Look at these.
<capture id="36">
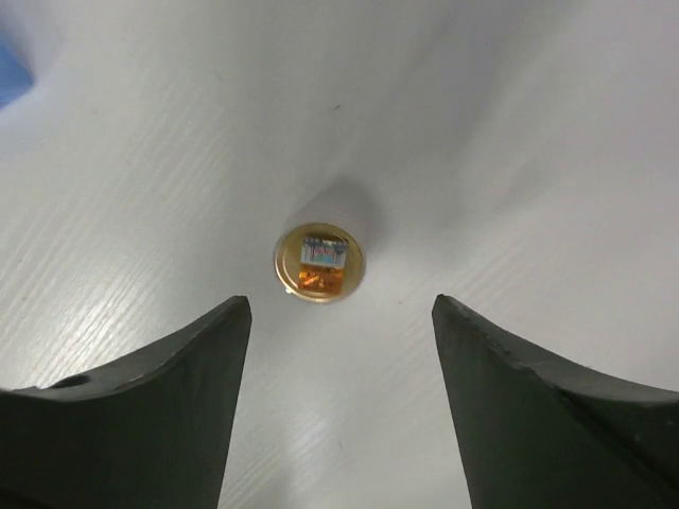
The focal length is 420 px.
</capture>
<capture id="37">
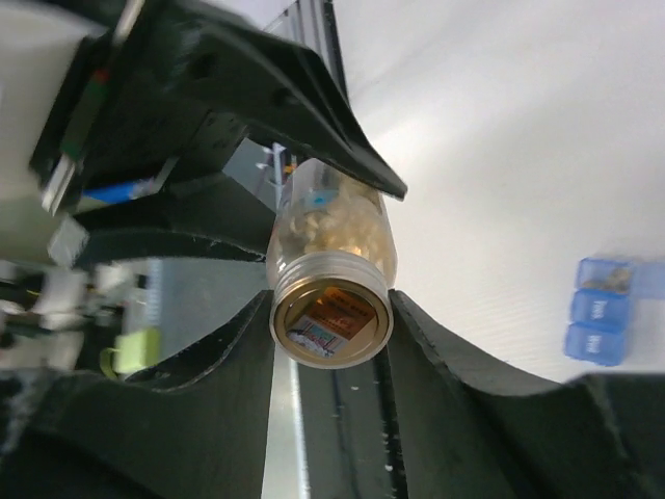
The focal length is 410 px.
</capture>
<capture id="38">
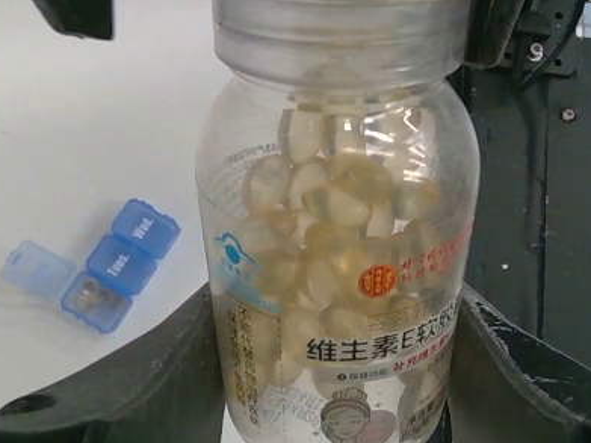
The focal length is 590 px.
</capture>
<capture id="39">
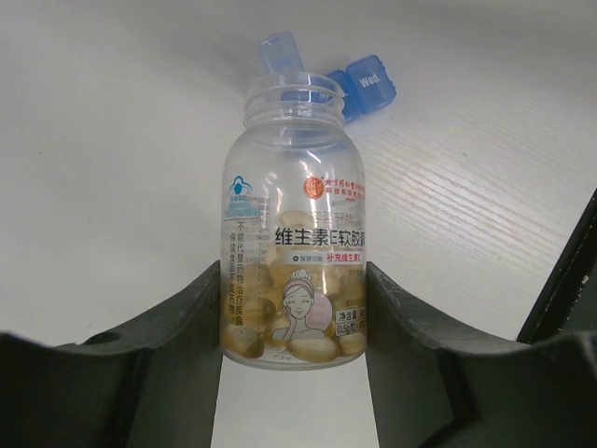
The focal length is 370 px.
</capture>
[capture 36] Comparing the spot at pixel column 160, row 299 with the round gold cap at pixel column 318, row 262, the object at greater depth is the spot at pixel column 160, row 299.
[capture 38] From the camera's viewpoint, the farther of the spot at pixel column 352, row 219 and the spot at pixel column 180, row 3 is the spot at pixel column 180, row 3.
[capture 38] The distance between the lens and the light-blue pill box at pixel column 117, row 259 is 39.6 cm.
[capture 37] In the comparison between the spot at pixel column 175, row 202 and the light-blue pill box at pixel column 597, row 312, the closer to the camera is the spot at pixel column 175, row 202.
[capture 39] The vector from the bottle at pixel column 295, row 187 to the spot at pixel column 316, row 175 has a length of 0.7 cm.
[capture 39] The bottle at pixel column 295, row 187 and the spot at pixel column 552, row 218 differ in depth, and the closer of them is the bottle at pixel column 295, row 187.
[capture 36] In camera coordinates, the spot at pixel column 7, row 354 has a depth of 21.5 cm.
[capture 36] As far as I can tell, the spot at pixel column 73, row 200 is 17.7 cm from the camera.
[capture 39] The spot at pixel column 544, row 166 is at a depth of 28.7 cm.
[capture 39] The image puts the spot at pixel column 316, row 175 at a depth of 11.0 cm.
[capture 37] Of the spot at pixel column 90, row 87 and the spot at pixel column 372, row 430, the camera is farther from the spot at pixel column 372, row 430.
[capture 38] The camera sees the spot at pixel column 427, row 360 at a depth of 10.9 cm.
